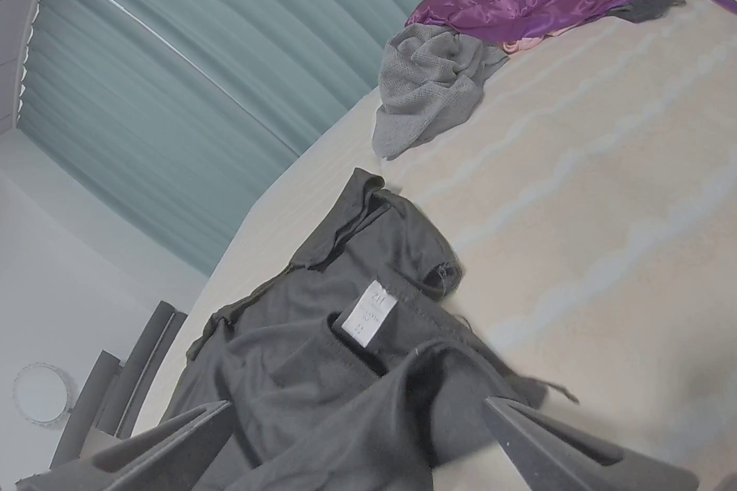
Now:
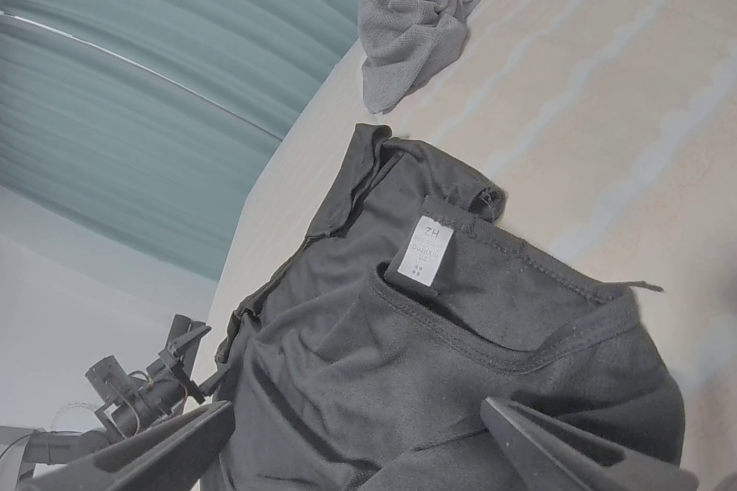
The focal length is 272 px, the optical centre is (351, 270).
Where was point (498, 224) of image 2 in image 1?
[444, 301]
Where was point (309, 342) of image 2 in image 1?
[268, 364]
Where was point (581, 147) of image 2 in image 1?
[544, 239]
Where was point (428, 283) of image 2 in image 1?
[364, 342]
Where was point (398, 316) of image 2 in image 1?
[339, 363]
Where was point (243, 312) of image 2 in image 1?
[220, 318]
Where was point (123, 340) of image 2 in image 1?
[107, 317]
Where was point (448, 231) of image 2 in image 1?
[392, 300]
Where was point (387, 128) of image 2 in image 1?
[380, 179]
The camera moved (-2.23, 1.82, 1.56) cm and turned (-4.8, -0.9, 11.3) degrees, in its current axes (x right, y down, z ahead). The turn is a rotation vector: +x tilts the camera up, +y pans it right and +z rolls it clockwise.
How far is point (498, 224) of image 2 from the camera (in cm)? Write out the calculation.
In image 1: (444, 301)
Lens distortion: too large to triangulate
Depth by eye: about 14.7 cm
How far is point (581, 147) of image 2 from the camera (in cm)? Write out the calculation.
In image 1: (544, 239)
Lens distortion: too large to triangulate
Depth by eye: about 11.4 cm
